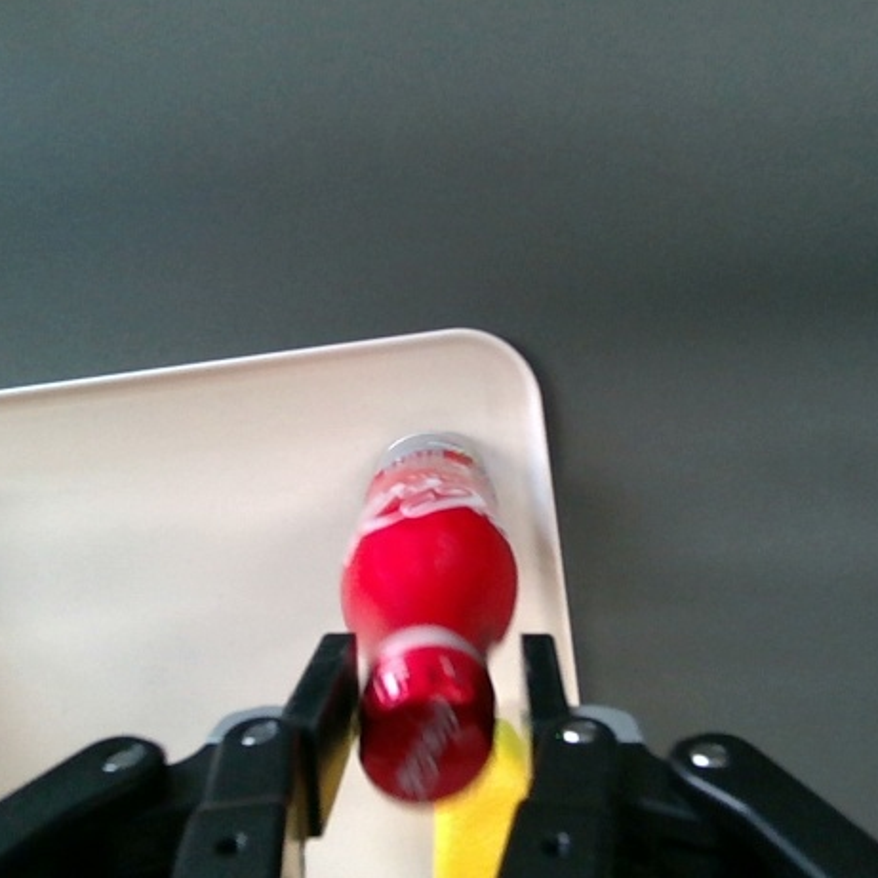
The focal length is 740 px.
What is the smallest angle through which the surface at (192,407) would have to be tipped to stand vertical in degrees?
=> About 90°
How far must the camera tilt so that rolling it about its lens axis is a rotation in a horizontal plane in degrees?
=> About 4°
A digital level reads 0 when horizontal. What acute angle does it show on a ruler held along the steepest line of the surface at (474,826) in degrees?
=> About 15°
